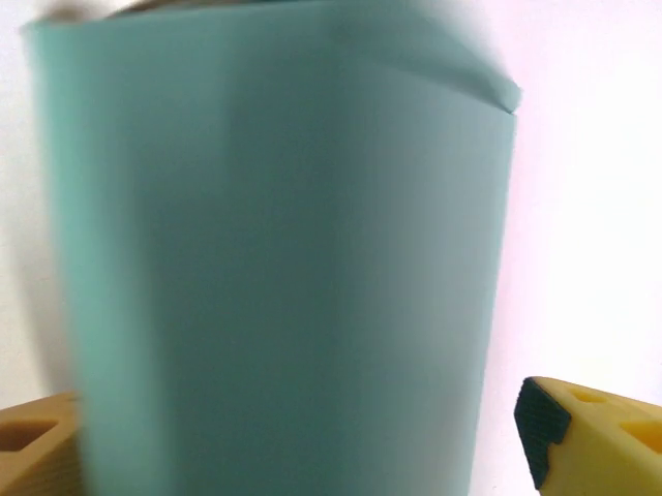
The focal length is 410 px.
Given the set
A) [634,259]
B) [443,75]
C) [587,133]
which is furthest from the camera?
[634,259]

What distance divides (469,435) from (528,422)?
13.7 centimetres

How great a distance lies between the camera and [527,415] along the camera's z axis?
9.1cm

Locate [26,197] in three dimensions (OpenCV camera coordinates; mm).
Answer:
(-69, -11, 90)

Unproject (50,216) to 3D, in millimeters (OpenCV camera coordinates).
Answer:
(-66, -7, 93)

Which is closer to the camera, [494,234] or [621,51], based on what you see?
[494,234]

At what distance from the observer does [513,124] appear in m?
0.176

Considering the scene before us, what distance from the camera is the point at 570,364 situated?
0.261 m

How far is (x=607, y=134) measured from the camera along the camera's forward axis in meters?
0.221

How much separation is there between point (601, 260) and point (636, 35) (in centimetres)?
12.8

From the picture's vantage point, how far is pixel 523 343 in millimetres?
222

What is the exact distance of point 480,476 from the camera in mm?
230

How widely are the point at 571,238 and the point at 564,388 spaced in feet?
0.553

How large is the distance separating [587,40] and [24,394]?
0.841 feet

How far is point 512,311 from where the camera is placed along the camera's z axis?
208mm

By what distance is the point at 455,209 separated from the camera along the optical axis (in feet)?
0.548

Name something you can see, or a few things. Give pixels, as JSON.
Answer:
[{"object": "teal-green paper box", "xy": [280, 259]}]

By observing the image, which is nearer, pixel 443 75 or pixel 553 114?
pixel 443 75
